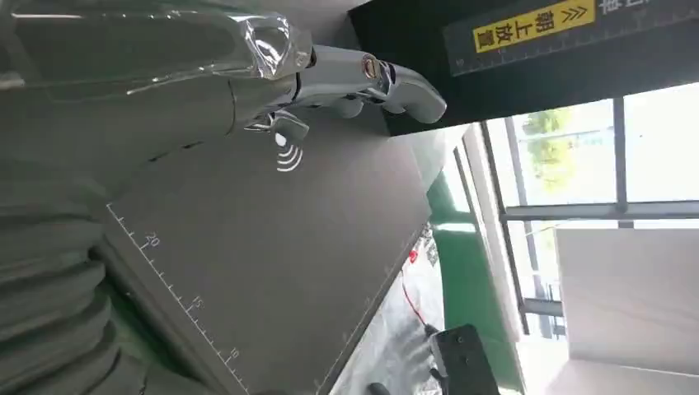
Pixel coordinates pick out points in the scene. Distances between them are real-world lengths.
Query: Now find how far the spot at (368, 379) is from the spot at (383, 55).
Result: Approximately 34.1 cm.
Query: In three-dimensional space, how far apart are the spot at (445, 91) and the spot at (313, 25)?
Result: 14.6 cm or so.
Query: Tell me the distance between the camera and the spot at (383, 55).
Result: About 37.7 cm.
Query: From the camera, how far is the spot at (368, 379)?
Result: I'd estimate 36.2 cm.
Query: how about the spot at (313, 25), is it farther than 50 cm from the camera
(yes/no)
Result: no
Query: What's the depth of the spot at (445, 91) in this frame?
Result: The camera is 36.2 cm from the spot at (445, 91).
